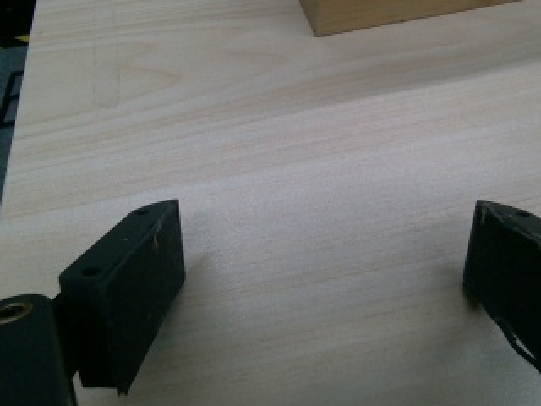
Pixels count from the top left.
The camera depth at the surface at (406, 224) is 0.11 m.
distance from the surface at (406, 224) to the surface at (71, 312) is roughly 0.09 m
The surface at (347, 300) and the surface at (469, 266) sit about 0.03 m from each other.
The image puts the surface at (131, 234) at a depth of 0.07 m.
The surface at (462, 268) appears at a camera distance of 0.10 m.
